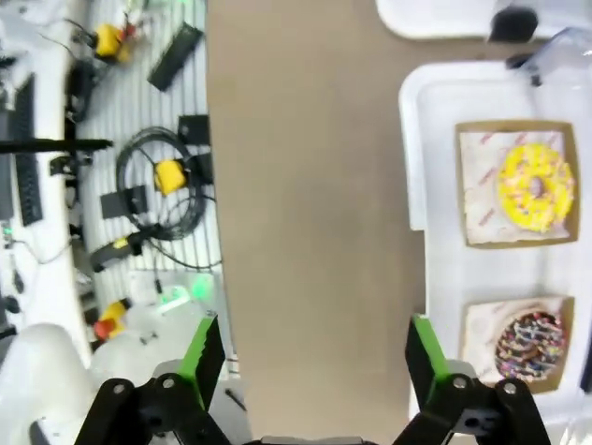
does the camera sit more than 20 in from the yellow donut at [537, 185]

no

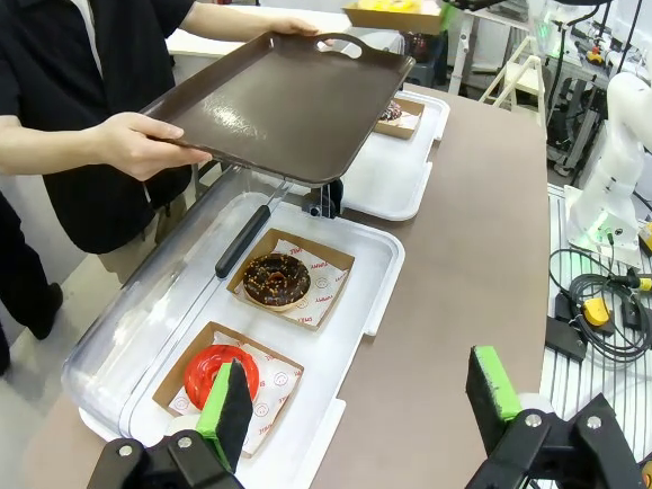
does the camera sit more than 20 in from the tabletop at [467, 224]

yes

